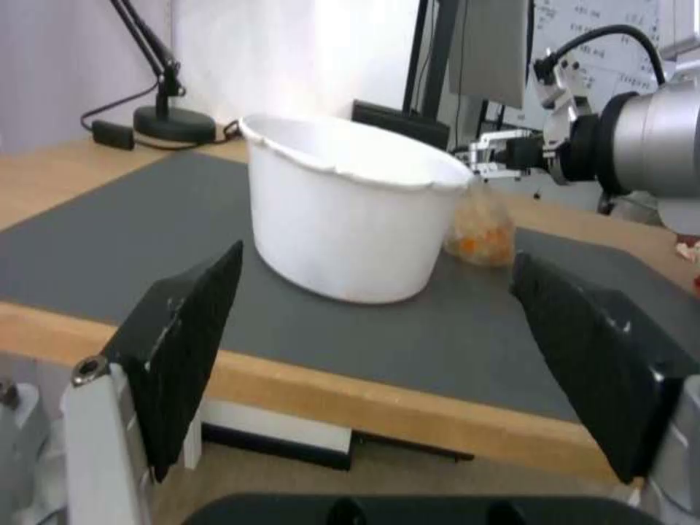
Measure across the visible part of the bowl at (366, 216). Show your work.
Real size ≈ 18.5 cm
Opposite edges: (248, 182), (443, 239)
Size in the image = √((443 - 248)² + (239 - 182)²) = 203 px
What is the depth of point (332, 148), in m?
0.458
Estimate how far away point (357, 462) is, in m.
1.258
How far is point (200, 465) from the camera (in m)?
1.148
